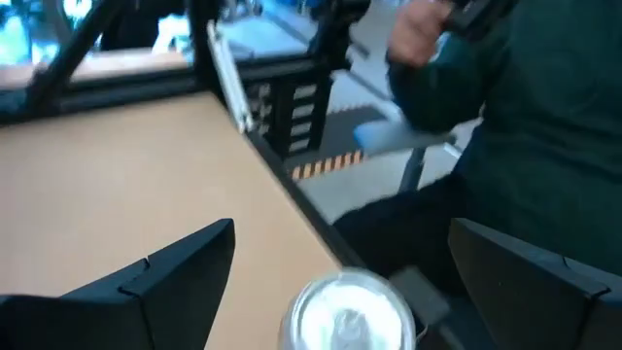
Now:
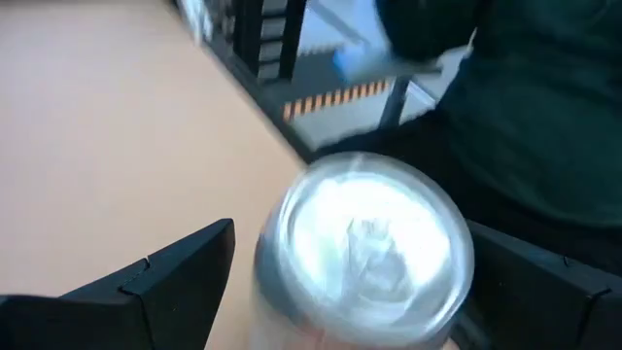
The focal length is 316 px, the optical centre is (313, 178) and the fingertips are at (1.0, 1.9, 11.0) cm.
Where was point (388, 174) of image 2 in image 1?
[364, 282]
